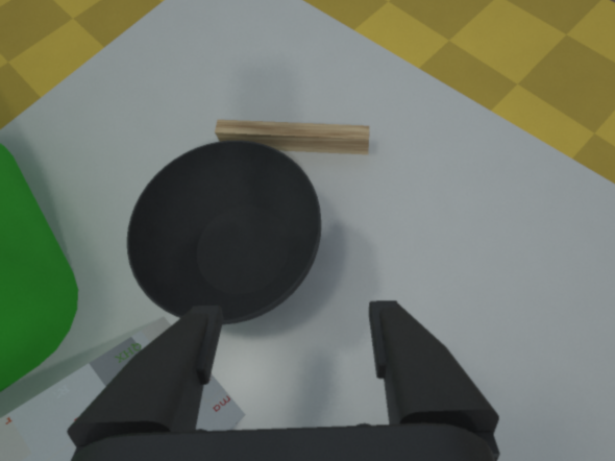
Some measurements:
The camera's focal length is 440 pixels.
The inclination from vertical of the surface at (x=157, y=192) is 10 degrees.
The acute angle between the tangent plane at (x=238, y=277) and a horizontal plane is 0 degrees.
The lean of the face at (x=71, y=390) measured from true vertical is 62 degrees.
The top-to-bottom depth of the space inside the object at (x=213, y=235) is 4 cm.
